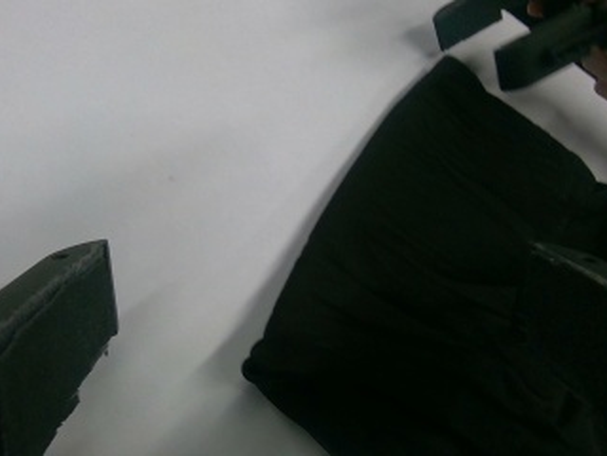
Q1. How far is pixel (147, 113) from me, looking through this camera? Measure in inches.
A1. 5.8 inches.

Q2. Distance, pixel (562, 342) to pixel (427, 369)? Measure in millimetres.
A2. 56 millimetres.

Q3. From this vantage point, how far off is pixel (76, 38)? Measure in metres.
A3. 0.151 metres.

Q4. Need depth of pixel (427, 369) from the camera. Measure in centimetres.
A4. 13.1 centimetres.

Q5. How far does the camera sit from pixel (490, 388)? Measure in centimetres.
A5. 13.8 centimetres.

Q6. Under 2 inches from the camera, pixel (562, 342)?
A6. Nope.

